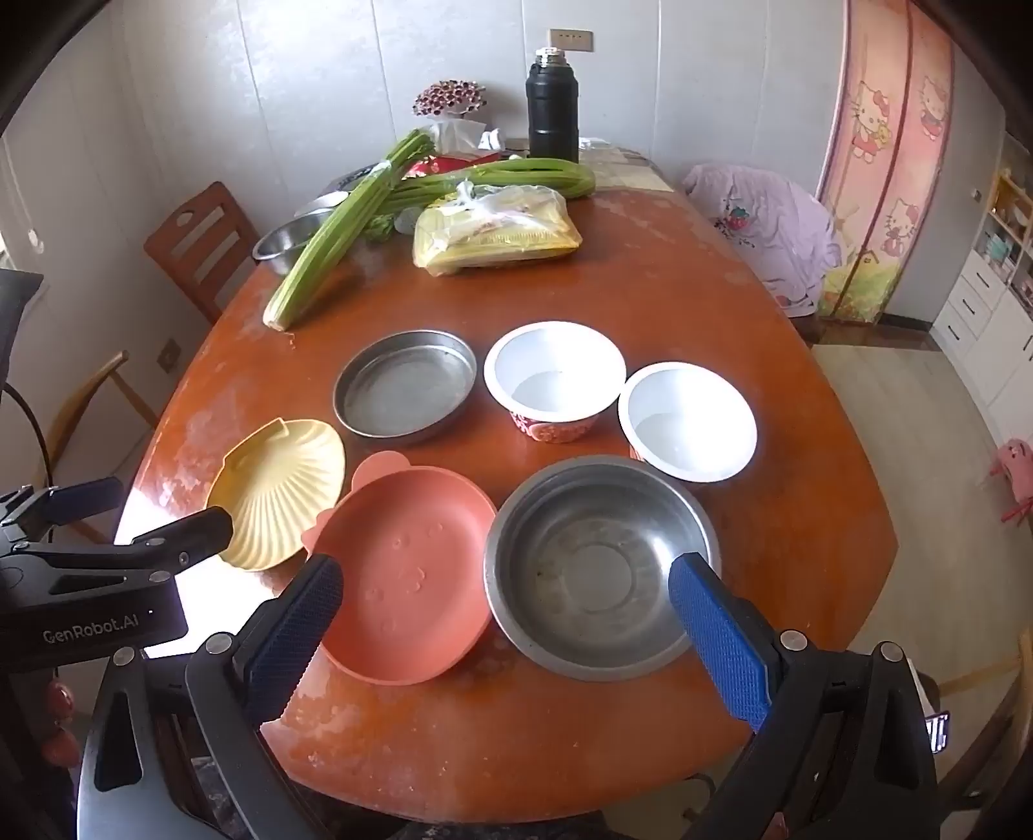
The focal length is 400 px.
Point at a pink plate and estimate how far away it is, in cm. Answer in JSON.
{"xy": [412, 568], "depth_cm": 26.7}
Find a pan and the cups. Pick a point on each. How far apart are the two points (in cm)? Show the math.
Pan: pixel (407, 388), depth ~ 37.2 cm
Cups: pixel (556, 375), depth ~ 35.8 cm
Gap across the image ~ 14.1 cm
Depth gap = 37.2 - 35.8 = 1.4 cm
Distance = sqrt(gap across the image**2 + depth gap**2) = sqrt(14.1**2 + 1.4**2) = 14.2 cm
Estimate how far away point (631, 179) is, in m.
0.69
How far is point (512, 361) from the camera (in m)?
0.33
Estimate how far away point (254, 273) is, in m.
0.59
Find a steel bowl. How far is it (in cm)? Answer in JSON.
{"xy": [600, 563], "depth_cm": 26.4}
